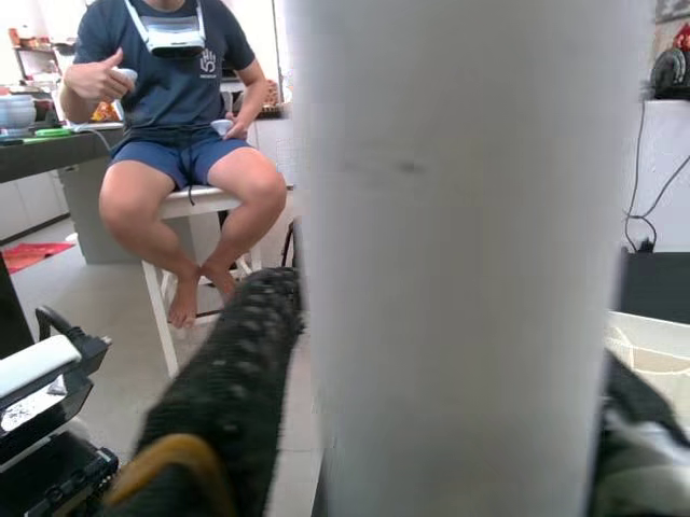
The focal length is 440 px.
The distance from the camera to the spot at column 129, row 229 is 972mm.
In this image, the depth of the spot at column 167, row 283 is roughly 1224mm.
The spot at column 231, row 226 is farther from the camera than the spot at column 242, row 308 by 1000mm.
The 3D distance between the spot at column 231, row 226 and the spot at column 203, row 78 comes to 377mm.
